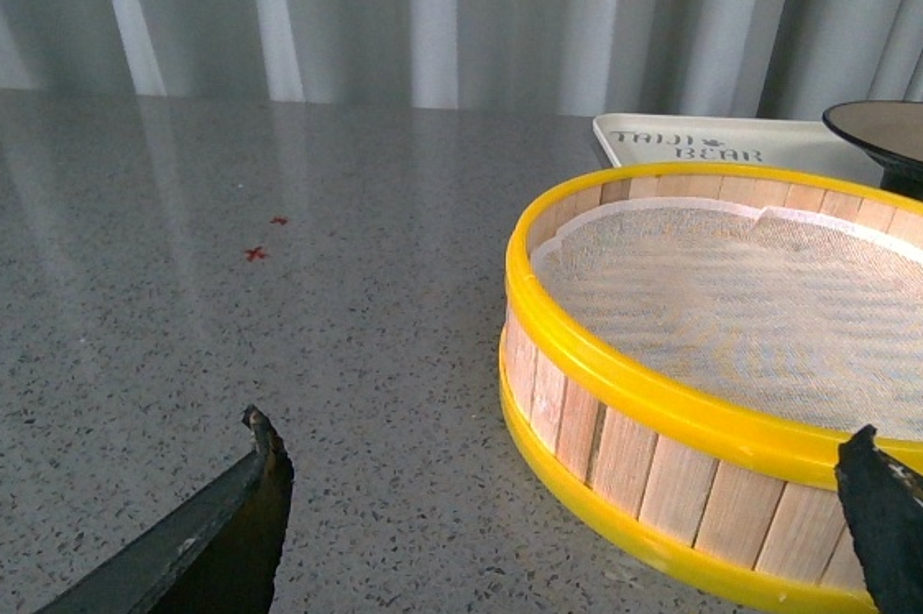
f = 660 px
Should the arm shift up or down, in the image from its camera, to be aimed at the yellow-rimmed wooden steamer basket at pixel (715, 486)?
To face the yellow-rimmed wooden steamer basket head-on, the arm should shift in its camera frame down.
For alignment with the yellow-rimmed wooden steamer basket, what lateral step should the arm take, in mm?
The left/right gap between the gripper fingers and the yellow-rimmed wooden steamer basket measures 52mm right.
